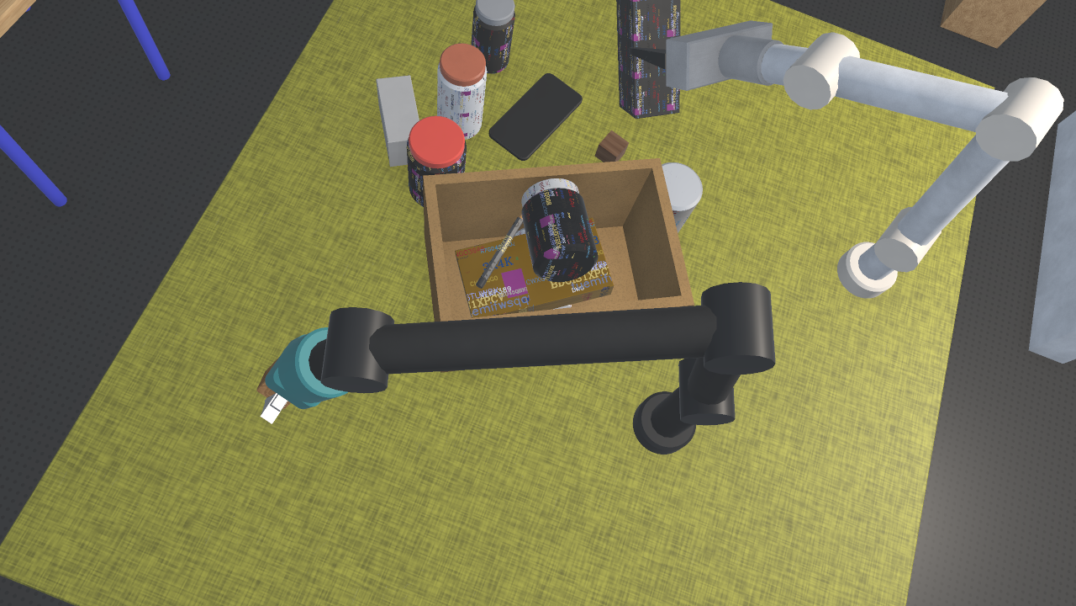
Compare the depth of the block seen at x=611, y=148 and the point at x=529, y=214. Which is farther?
block seen at x=611, y=148
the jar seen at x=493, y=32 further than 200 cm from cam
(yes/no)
no
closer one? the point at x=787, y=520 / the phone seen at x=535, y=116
point at x=787, y=520
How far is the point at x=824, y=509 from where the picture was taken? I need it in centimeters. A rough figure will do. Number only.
105
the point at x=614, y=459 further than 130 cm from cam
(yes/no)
no
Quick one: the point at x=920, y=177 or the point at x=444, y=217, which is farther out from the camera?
point at x=920, y=177
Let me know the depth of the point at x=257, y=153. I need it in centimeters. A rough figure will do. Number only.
112
